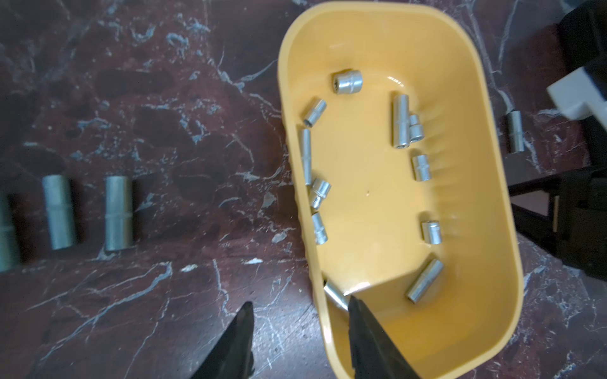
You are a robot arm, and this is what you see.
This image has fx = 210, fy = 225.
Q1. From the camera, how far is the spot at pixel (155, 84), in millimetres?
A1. 170 millimetres

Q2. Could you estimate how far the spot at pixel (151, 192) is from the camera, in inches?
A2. 6.5 inches

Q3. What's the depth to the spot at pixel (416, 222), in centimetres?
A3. 21.7 centimetres

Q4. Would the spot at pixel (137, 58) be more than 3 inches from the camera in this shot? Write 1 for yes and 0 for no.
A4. 1

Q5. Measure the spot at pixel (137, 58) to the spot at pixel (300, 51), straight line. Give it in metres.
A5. 0.130 metres

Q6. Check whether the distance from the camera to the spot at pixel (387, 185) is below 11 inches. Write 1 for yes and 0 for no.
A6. 1

